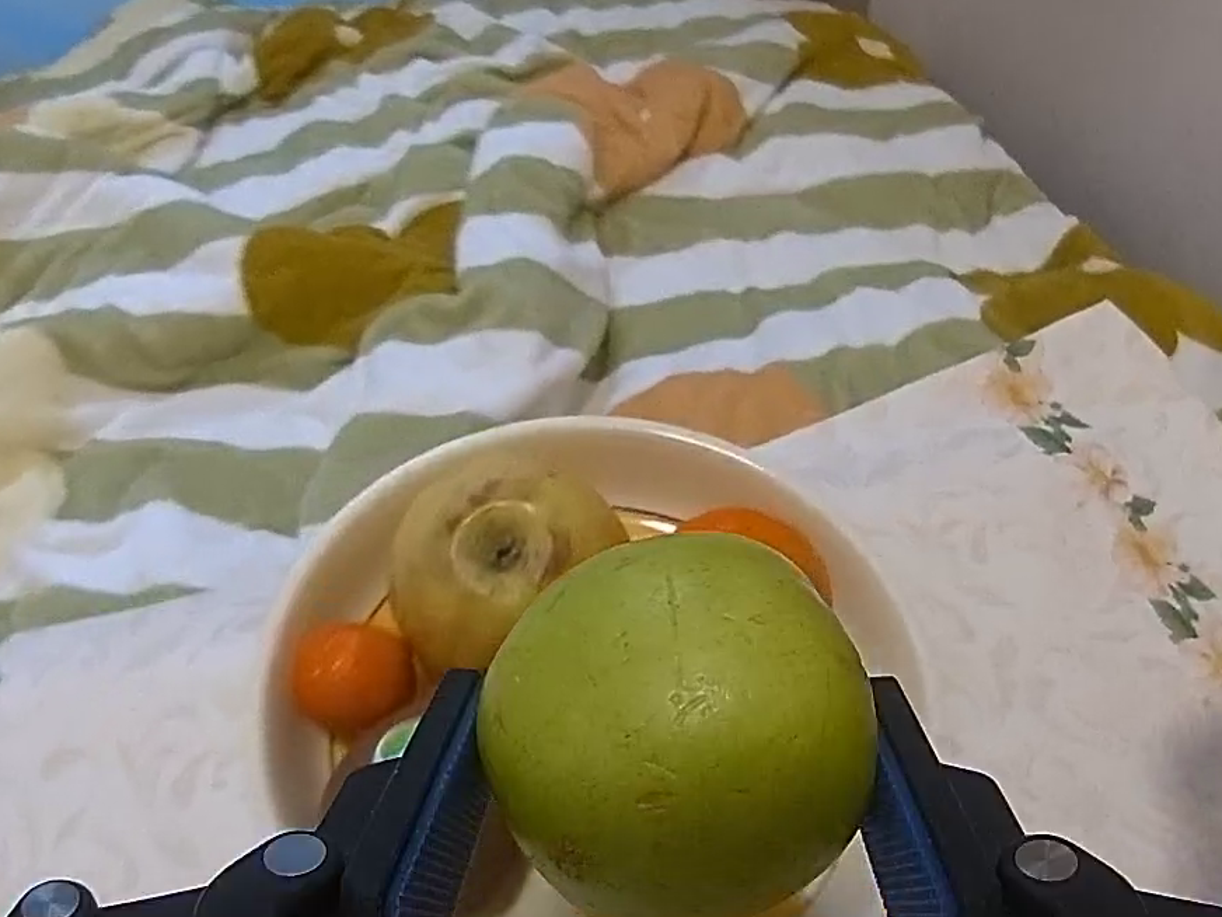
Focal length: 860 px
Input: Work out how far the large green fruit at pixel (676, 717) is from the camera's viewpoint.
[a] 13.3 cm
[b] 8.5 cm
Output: [b]
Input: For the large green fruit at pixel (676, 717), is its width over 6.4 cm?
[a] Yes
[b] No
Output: [b]
